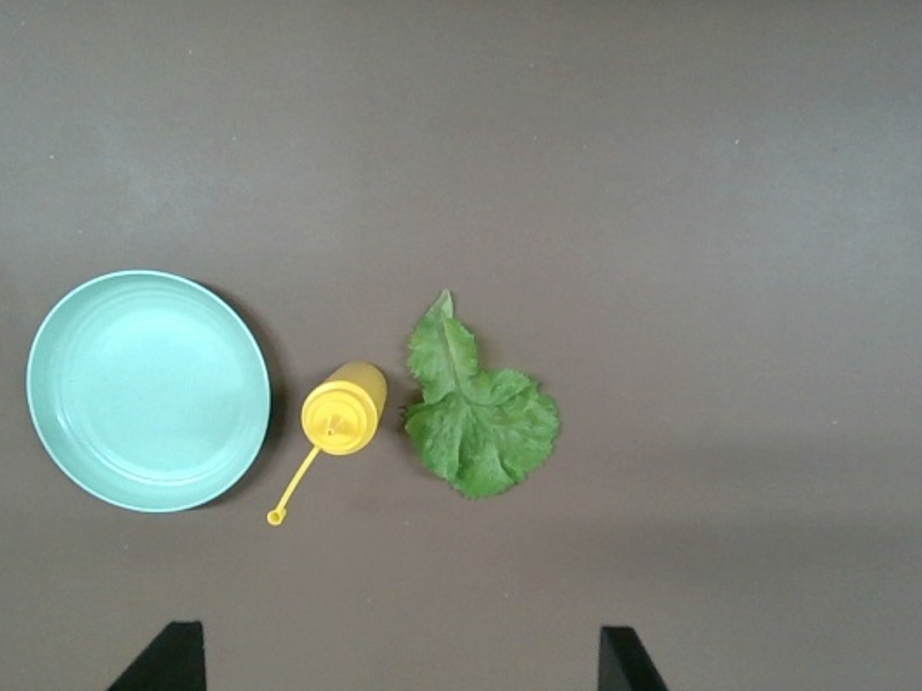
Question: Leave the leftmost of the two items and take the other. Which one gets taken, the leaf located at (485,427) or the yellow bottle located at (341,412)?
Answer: the leaf

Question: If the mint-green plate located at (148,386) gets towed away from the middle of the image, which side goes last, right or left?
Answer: right

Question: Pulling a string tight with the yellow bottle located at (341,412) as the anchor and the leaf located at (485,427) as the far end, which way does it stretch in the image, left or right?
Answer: right

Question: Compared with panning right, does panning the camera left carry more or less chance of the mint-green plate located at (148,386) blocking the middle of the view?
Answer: more

